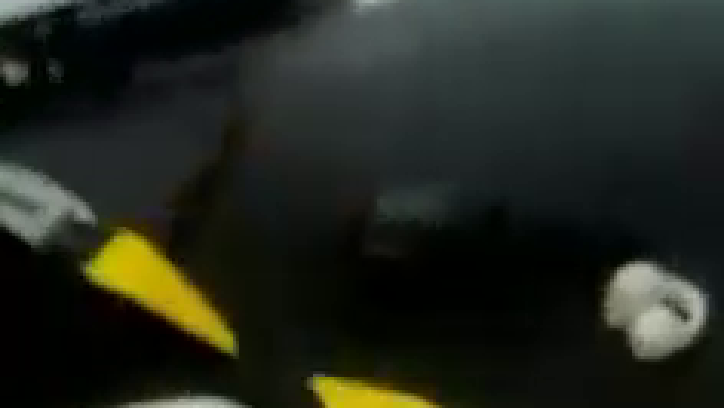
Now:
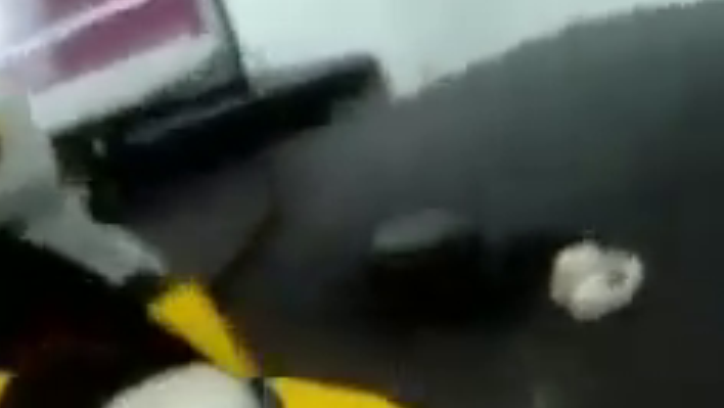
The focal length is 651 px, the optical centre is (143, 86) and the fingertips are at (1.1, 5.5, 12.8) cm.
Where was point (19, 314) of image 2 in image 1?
out of view
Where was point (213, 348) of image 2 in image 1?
[177, 309]
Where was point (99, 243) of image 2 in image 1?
[8, 193]
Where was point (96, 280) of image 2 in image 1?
[9, 236]
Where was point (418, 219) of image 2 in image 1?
[429, 189]
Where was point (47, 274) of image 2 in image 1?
out of view
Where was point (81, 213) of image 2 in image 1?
out of view
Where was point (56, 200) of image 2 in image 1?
out of view
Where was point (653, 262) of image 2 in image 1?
[712, 297]
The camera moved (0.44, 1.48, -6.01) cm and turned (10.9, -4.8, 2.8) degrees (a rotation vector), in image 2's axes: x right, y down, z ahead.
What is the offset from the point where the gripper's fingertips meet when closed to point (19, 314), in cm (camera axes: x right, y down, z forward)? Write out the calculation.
Match in image 1: out of view, so can't triangulate
Depth by eye ≈ 25.2 cm
Right of the camera ≈ -5.0 cm
Down from the camera ≈ 9.3 cm
Offset = (right, down, depth) - fingertips = (-5.0, 9.3, 25.2) - (1.1, 5.5, 12.8) = (-6.1, 3.8, 12.4) cm
Between the fingers? no
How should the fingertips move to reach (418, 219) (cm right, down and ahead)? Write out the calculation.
Match in image 1: (429, 189)
Lens distortion: significant, but it mostly cancels in the depth
Corrected for the turn = (429, 189) rotated by (-10.9, 4.8, -2.8) degrees = (522, 312)
Disparity in x = 522 - 418 = 104 px
Pixels from centre = 522 - 143 = 379 px
Depth = (focal length × move right - pixels from centre × move ahead) / disparity = (651 × 0.44 - 379 × (-6.01)) / 104 = (286.44 - (-2277.79)) / 104 = 2564.23 / 104 = 24.7 cm
Right of the camera ≈ 11.3 cm
Down from the camera ≈ 5.5 cm
Offset = (right, down, depth) - fingertips = (11.3, 5.5, 24.7) - (1.1, 5.5, 12.8) = (10.2, 0.0, 11.9) cm
Between the fingers? no
